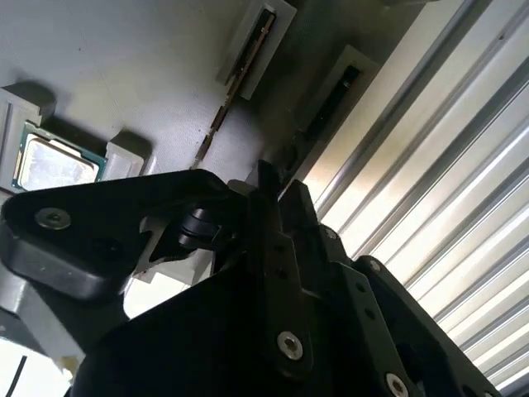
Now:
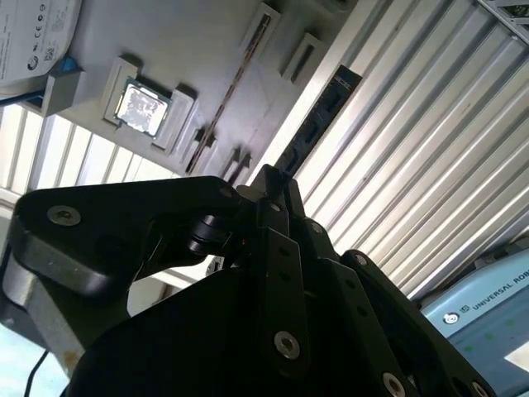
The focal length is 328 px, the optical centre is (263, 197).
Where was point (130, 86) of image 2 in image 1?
[30, 138]
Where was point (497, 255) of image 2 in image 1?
out of view
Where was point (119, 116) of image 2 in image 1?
[20, 183]
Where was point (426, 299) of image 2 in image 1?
out of view
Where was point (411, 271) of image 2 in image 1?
hidden
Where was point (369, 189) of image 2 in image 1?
[426, 280]
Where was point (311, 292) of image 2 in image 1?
on the gripper
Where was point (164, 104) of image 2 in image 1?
[94, 166]
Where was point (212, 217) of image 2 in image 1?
on the gripper
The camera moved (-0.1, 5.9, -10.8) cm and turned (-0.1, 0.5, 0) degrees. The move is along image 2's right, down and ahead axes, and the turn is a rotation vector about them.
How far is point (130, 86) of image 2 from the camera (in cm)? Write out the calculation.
In image 1: (30, 138)
Lens distortion: small
With the camera's turn undone = (30, 138) rotated by (0.1, -0.5, 0) degrees = (26, 137)
Shift in x = 26 - 130 = -104 px
Pixels from centre = 26 - 263 = -237 px
Depth = (focal length * move right - pixels from centre * move ahead) / shift = (328 * (-0.1) - (-237) * (-10.8)) / (-104) = (-32.8 - 2559.6) / (-104) = -2592.4 / (-104) = 24.9 cm
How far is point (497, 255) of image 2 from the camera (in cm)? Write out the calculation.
In image 1: out of view, so can't triangulate
Depth by eye ~ 33.7 cm
